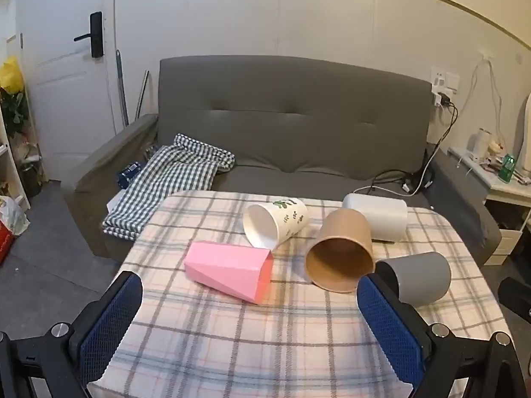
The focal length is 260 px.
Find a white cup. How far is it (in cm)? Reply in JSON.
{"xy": [269, 224], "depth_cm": 36.0}
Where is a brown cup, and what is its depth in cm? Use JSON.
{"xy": [340, 255], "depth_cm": 36.5}
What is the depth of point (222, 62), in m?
0.935
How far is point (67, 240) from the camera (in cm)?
109.5
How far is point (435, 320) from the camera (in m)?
0.256
